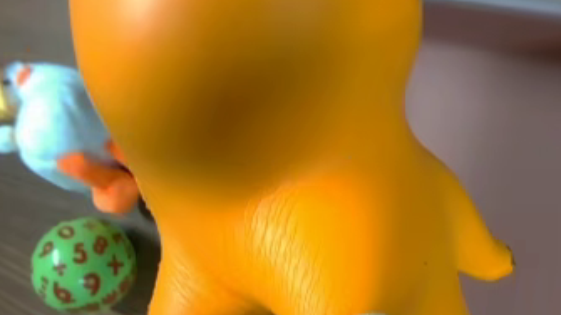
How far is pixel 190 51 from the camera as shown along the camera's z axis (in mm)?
80

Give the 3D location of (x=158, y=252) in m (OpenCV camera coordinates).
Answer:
(-0.086, 0.068, 0.409)

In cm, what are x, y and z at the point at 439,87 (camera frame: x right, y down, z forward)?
(10.1, -4.4, 33.4)

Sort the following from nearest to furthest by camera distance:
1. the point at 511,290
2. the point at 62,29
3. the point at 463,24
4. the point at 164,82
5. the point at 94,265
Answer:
the point at 164,82
the point at 463,24
the point at 511,290
the point at 94,265
the point at 62,29

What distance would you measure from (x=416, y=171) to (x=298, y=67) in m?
0.034

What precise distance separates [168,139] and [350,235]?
3.2cm

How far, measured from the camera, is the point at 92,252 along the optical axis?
367 millimetres

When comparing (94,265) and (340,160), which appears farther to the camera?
(94,265)

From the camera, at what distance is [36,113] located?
1.228 ft

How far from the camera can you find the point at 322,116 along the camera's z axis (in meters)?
0.088

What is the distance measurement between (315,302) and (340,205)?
1.6 centimetres

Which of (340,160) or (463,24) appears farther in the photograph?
(463,24)

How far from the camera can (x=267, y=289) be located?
88 millimetres

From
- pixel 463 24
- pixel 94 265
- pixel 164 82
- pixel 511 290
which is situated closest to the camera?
pixel 164 82

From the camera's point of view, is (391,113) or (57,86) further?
(57,86)

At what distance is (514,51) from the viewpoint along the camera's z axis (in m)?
0.307

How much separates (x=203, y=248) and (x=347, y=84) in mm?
38

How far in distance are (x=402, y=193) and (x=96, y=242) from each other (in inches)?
12.34

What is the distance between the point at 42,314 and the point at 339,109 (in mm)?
426

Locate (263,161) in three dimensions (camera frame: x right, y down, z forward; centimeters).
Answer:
(-0.2, 0.1, 8.8)

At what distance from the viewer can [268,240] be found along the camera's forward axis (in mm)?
88

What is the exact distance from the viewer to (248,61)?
8.1 cm

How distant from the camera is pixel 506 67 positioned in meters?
0.317
